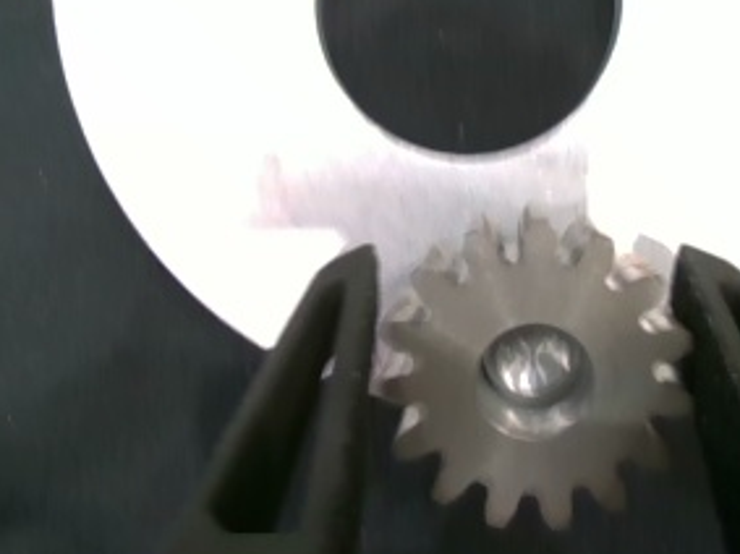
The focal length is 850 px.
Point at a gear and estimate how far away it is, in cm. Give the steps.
Location: (542, 341)
Edge pixels: (536, 218), (536, 497)
Span in the image = 497 − 218 = 279 px
Actual span ≈ 3.6 cm
Distance = focal length × actual span ÷ span in the image = 850 × 3.6 ÷ 279 = 11.0 cm
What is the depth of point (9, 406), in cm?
16.5
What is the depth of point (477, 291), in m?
0.110
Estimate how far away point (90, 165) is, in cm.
15.3
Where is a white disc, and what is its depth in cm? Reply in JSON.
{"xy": [262, 179], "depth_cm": 14.6}
